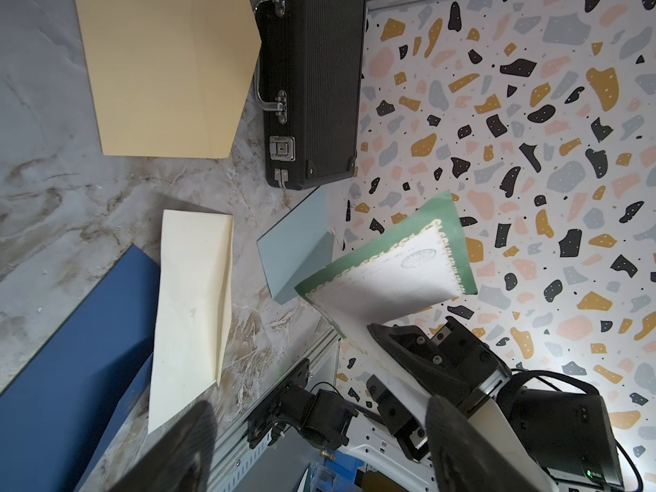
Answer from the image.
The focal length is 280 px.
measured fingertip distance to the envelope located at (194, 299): 26.1 centimeters
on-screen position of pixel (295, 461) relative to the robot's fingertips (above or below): below
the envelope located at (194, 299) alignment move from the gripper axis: 14.4 centimeters left, then 9.4 centimeters down
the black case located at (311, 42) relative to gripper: 1.2 centimeters left, then 15.3 centimeters up, then 33.9 centimeters forward
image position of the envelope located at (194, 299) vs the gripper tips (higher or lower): higher
